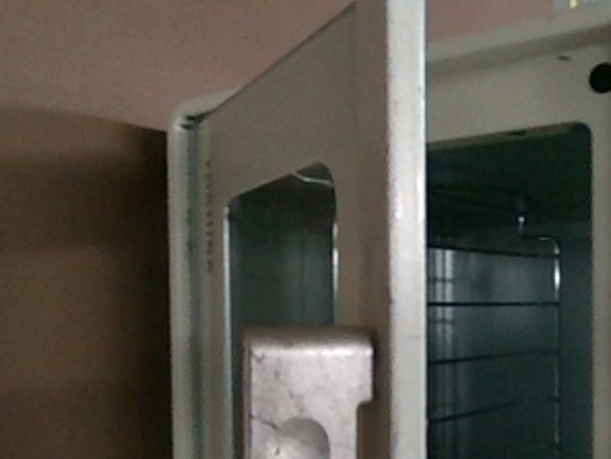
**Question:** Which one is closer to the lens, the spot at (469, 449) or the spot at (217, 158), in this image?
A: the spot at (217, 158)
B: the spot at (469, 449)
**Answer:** A: the spot at (217, 158)

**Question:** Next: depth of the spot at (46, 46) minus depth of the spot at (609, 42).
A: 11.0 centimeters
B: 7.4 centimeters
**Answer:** A: 11.0 centimeters

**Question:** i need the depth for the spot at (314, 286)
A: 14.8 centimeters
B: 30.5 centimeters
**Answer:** B: 30.5 centimeters

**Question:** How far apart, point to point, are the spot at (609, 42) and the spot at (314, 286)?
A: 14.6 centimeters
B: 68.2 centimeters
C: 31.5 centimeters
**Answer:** A: 14.6 centimeters

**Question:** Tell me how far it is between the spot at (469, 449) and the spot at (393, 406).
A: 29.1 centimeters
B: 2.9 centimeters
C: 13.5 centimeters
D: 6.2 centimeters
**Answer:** A: 29.1 centimeters

